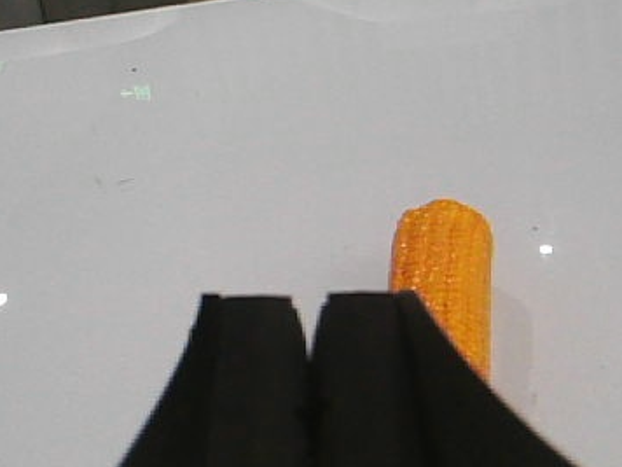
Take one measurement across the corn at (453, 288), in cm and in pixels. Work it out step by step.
Physical size ≈ 4.5 cm
Endpoints: (390, 287), (491, 289)
Size in the image = √((491 - 390)² + (289 - 287)²) = 101 px
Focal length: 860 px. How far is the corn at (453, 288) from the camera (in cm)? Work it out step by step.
Depth = focal length · physical size / size in the image = 860 · 4.5 / 101 = 38.3 cm
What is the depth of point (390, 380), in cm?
9.7
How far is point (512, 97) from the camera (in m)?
0.581
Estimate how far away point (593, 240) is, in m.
0.428
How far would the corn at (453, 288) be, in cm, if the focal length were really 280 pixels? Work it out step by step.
Depth = focal length · physical size / size in the image = 280 · 4.5 / 101 = 12.5 cm
